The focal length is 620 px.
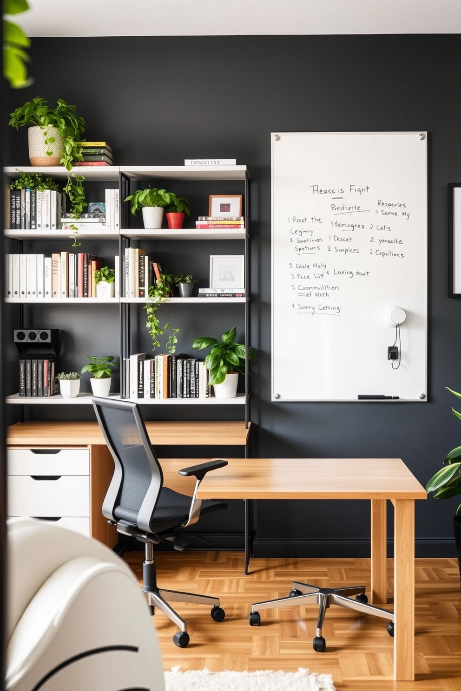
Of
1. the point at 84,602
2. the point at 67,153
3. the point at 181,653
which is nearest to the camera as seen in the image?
the point at 84,602

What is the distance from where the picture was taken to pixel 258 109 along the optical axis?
378cm

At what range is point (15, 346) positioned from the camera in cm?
378

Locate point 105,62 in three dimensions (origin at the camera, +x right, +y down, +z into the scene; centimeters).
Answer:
(-77, -174, 380)

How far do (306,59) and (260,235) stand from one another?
110cm

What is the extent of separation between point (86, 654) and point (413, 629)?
5.69 ft

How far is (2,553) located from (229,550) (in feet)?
11.5

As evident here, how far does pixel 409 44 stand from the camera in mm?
3717

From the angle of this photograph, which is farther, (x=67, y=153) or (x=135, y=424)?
(x=67, y=153)

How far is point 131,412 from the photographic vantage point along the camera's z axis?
265cm

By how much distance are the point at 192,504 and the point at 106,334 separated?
58.5 inches

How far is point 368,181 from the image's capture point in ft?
12.3

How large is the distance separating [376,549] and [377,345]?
1.25m

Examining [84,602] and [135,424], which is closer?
[84,602]

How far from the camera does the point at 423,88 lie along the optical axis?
147 inches

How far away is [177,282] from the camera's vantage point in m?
3.67

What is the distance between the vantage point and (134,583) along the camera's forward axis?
1.15 m

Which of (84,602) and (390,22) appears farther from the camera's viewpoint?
(390,22)

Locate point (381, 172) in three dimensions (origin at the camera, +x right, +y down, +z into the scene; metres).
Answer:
(0.91, -1.04, 3.73)

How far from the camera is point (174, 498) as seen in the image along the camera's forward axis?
302 centimetres

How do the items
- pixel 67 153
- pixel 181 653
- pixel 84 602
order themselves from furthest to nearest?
pixel 67 153 > pixel 181 653 > pixel 84 602

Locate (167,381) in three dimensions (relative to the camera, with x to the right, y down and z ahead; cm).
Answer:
(-36, 21, 359)

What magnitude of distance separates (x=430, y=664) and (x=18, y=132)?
363 centimetres
